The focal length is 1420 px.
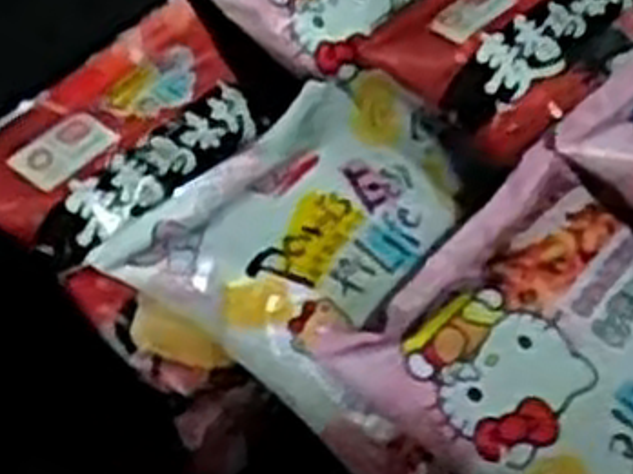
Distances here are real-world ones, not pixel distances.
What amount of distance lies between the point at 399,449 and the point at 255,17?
0.23m

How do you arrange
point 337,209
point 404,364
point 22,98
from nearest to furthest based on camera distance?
point 404,364, point 337,209, point 22,98

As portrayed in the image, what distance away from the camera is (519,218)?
534mm

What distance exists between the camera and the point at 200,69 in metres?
0.64

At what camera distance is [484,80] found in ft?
2.01

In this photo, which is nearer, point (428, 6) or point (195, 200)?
point (195, 200)

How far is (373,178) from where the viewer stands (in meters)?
0.57

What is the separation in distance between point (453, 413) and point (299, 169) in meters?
0.13

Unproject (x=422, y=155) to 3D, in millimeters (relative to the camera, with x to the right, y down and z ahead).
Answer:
(50, -39, 671)

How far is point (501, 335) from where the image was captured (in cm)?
49.3

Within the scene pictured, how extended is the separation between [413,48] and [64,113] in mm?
150

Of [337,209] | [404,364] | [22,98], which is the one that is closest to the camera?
[404,364]

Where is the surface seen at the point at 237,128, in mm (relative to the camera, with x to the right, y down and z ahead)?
(-33, -46, 621)

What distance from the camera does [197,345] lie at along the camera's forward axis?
1.902ft

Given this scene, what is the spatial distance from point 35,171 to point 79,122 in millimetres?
29

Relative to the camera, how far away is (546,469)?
18.65 inches

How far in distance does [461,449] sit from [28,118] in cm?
23.9

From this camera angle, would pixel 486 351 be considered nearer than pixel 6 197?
Yes

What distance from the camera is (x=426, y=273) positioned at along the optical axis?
52.4 centimetres

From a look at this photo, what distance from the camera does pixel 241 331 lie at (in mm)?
545

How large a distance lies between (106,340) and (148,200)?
0.06m

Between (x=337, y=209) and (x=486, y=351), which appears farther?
(x=337, y=209)

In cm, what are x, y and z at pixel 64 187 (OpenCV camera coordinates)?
(-9.9, -1.9, 58.6)
